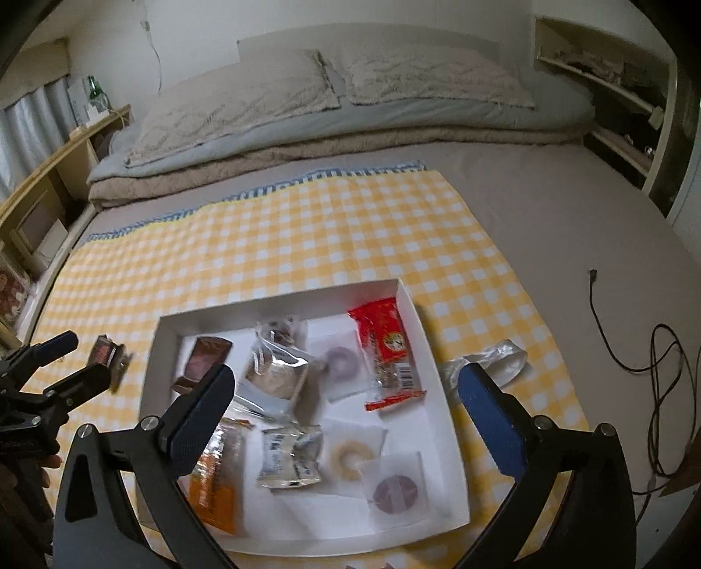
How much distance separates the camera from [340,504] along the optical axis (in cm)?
19.3

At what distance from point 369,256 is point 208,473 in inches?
13.62

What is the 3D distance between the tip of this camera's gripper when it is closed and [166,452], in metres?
0.093

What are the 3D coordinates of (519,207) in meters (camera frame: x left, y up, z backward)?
(-0.370, 0.172, -0.474)

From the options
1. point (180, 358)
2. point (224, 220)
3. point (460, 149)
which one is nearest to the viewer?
point (180, 358)

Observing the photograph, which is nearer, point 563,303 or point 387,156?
point 563,303

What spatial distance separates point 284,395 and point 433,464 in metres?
0.161

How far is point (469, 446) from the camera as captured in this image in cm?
21.5

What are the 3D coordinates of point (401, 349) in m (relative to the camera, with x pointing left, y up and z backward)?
(-0.057, -0.064, -0.270)

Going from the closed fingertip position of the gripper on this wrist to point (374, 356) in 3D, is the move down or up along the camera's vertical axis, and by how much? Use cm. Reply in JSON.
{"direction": "down", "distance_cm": 3.3}

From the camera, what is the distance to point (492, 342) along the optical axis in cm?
28.4

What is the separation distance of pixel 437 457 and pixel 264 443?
0.547 feet

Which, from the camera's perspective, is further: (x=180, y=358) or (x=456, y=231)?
(x=456, y=231)

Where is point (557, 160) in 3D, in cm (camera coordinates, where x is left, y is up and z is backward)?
(-73.1, 43.8, -64.3)

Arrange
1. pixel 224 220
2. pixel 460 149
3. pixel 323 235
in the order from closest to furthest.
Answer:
pixel 323 235 → pixel 224 220 → pixel 460 149

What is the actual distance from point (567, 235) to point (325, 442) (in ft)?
1.873

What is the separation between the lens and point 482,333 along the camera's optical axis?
0.294 metres

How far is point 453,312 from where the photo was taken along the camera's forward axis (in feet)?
1.045

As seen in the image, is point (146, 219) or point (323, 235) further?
point (146, 219)

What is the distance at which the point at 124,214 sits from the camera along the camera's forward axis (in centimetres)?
60.3

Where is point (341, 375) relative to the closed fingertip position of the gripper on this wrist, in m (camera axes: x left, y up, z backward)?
(0.006, -0.058, -0.151)

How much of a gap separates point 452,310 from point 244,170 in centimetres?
65.4

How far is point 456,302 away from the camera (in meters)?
0.327

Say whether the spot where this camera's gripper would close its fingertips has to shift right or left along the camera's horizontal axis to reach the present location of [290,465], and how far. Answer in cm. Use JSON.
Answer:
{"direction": "left", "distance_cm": 5.2}

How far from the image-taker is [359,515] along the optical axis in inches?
7.27

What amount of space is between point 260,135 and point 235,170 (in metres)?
0.122

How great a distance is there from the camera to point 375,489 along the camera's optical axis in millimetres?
200
